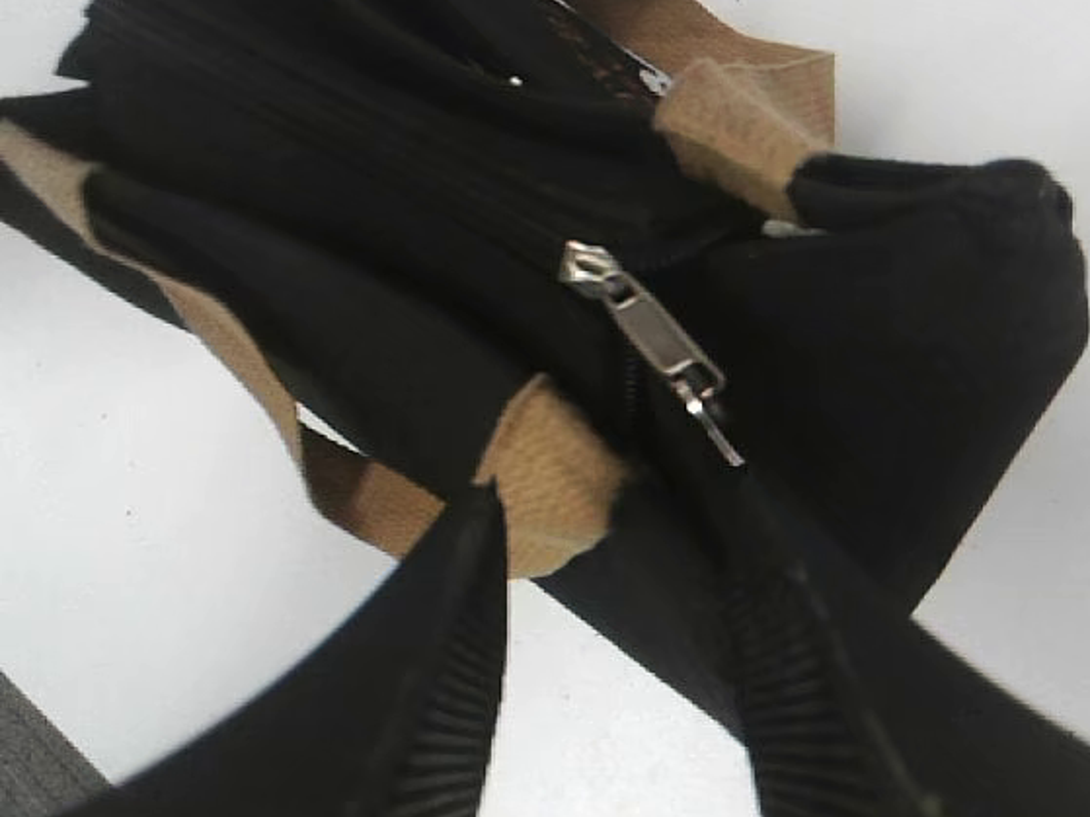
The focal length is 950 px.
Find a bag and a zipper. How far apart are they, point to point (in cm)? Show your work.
Bag: at (548, 238), depth ≈ 15.4 cm
Zipper: at (591, 270), depth ≈ 15.0 cm
Difference in the image plane ≈ 0.9 cm
Depth difference = 15.4 − 15.0 = 0.4 cm
Total distance = √(difference in the image plane² + depth difference²) = √(0.9² + 0.4²) = 1.0 cm
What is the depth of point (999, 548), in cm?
29.8
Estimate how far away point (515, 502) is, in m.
0.164
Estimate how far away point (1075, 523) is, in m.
0.293
